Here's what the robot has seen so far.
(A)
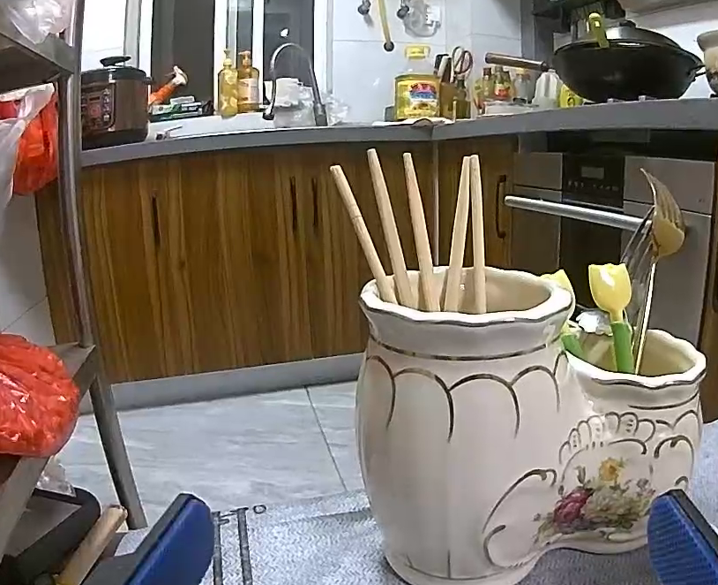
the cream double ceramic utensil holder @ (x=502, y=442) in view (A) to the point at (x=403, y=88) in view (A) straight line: 1838 mm
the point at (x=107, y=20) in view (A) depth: 1647 mm
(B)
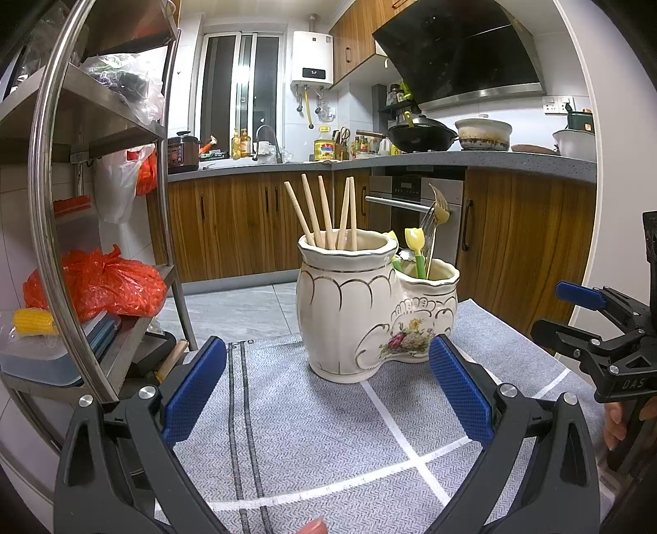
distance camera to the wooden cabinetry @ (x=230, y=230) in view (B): 1466 mm
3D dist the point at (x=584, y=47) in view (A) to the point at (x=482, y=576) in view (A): 1166 mm
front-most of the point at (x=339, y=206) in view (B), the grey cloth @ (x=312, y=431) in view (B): The grey cloth @ (x=312, y=431) in view (B)
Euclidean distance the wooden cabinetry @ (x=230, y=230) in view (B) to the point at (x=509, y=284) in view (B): 1444 mm
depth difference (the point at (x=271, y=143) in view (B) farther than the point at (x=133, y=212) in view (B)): 867 mm
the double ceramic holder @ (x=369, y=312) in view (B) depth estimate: 192 mm
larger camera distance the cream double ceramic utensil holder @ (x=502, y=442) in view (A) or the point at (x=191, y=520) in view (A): The cream double ceramic utensil holder @ (x=502, y=442) in view (A)
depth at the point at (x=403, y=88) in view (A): 1843 mm
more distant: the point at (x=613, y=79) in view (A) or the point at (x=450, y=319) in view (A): The point at (x=613, y=79) in view (A)
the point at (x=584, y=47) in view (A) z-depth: 1051 mm
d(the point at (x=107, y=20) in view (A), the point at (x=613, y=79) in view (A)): 1668 mm
